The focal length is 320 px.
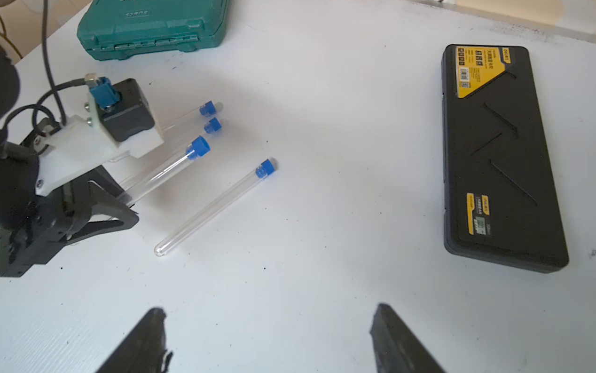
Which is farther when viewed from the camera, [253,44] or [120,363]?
[253,44]

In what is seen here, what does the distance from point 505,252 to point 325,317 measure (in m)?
0.17

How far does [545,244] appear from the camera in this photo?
12.31 inches

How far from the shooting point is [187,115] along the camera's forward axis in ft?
1.44

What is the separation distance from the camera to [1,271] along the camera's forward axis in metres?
0.21

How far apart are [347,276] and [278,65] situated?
0.977 feet

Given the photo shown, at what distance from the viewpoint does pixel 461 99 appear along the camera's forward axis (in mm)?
382

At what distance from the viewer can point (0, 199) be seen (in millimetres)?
200

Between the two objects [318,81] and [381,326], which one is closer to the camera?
[381,326]

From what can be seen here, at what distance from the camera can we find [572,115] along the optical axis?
394mm

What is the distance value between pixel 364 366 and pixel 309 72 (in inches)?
13.37

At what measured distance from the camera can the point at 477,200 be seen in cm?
33.3

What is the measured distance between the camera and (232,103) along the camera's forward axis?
0.44 m

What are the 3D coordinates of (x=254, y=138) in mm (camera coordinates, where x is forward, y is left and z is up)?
(413, 59, 60)

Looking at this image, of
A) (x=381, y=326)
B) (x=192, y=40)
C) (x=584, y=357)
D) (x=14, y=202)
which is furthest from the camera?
(x=192, y=40)

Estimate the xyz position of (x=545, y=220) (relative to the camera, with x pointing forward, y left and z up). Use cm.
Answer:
(32.2, -22.2, -2.6)

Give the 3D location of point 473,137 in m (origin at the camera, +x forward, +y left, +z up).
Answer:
(0.361, -0.186, 0.052)

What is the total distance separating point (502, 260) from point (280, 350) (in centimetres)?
21.6

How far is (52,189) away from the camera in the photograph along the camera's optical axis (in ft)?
0.72

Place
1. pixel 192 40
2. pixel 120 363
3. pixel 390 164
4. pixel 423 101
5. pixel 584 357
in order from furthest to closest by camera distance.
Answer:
1. pixel 192 40
2. pixel 423 101
3. pixel 390 164
4. pixel 584 357
5. pixel 120 363

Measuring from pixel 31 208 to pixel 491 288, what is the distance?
1.290 feet

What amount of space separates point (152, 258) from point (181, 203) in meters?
0.07
